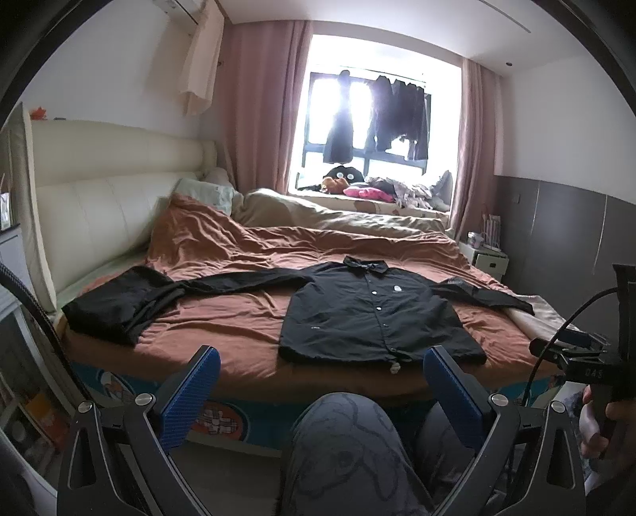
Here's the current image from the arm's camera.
Q: distance camera the surface at (443, 220)
Options: 7.32 meters | 3.84 meters | 2.02 meters | 13.95 meters
A: 2.02 meters
Q: Between the surface at (443, 220) and the surface at (197, 206), what's the distance?
Options: 2.00 meters | 2.82 meters
A: 2.00 meters
Q: is the surface at (197, 206) more distant from the lens than the surface at (484, 172)
Options: Yes | No
A: No
